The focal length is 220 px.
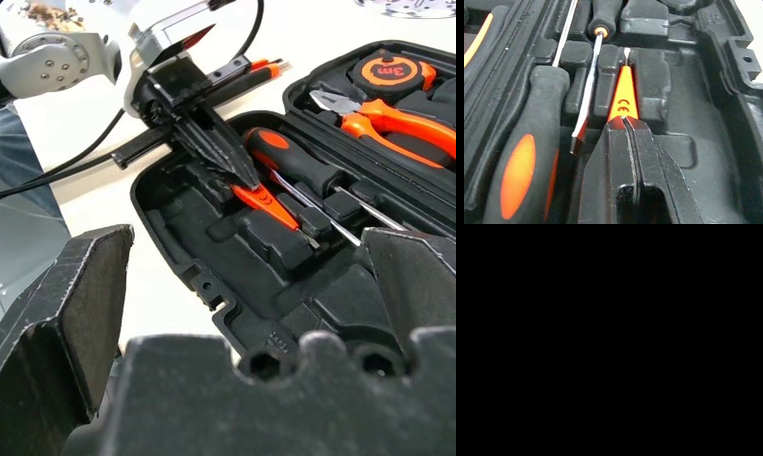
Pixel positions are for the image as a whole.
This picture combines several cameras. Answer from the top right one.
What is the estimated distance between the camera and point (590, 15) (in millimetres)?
167

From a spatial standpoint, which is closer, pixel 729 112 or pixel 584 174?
pixel 584 174

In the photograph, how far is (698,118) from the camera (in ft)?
0.42

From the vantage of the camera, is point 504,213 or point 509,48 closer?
point 504,213

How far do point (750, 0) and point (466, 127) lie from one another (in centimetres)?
26.8

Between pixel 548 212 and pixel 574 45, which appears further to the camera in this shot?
pixel 574 45

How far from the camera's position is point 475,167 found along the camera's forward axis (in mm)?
86

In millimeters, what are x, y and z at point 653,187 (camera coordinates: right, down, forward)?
(12, 24, 68)

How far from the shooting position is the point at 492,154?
3.57 inches

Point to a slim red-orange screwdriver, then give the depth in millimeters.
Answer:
(623, 93), 116 millimeters

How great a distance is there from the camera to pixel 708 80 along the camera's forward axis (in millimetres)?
143

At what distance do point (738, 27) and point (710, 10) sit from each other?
2.7 centimetres

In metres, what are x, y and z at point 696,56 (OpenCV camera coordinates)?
(0.060, -0.040, 0.157)

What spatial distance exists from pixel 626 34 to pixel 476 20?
112 millimetres

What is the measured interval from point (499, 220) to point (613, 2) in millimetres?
154

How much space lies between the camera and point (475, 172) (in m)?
0.09

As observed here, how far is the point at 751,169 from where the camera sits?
0.337ft

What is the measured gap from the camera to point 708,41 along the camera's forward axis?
0.15 metres
